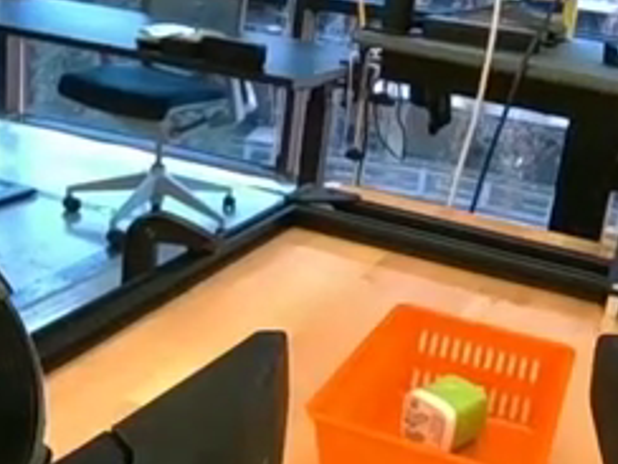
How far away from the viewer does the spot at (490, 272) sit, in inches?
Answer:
29.6
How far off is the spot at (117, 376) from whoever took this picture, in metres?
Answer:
0.512
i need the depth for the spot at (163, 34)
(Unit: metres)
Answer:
2.225
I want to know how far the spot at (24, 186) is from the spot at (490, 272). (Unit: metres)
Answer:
2.937
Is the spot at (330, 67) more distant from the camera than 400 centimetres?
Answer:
No
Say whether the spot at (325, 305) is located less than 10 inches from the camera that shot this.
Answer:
No
